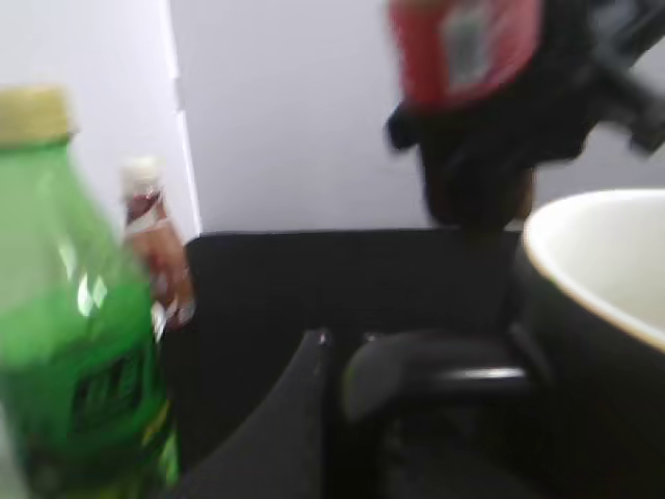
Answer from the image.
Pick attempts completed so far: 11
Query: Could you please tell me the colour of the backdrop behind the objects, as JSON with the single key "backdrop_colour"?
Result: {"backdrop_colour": "light grey"}
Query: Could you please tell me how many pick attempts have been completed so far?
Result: 11 pick attempts
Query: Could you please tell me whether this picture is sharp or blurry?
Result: The picture is rather blurry.
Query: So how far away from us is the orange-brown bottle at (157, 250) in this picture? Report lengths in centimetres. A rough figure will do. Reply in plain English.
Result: The depth is 45 centimeters.
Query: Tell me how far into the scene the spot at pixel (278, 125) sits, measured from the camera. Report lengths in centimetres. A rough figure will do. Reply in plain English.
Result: It's about 68 centimeters away.
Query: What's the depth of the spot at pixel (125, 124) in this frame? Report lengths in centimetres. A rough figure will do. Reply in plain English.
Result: Roughly 56 centimeters.
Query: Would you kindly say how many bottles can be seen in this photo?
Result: There are two bottles in view.
